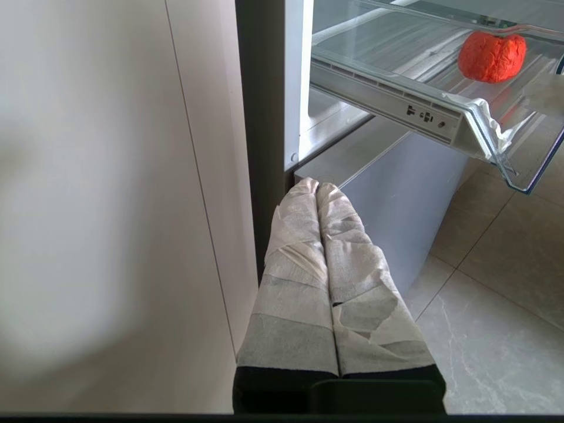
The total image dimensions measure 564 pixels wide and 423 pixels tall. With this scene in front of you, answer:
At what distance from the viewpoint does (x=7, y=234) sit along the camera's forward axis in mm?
252

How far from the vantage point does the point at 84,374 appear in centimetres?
37.0

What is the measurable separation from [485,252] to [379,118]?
1.044 m

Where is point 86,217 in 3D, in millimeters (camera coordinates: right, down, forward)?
(-149, 5, 292)

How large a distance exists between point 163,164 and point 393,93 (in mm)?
229

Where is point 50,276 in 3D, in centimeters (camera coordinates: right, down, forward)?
(-17.7, 5.0, 29.1)

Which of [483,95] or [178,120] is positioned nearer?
[178,120]

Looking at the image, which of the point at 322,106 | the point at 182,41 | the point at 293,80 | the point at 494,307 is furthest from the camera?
the point at 494,307

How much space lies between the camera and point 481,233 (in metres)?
1.405

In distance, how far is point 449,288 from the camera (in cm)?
124.6

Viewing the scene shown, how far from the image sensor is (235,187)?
42.1 centimetres

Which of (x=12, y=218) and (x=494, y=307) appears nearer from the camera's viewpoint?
(x=12, y=218)

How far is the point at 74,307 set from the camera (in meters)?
0.323

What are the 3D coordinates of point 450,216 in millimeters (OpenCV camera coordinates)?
(642, 19, 1463)

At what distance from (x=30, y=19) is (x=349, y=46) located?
1.207 ft

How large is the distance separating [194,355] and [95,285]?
0.240 metres

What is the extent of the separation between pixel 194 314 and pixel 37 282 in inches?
8.61

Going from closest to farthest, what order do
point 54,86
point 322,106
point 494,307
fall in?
point 54,86 → point 322,106 → point 494,307

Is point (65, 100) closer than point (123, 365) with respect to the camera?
Yes

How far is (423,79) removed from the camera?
19.40 inches

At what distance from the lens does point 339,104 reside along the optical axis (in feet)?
1.531

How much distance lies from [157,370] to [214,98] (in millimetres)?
337

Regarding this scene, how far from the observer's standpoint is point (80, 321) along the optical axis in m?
0.336
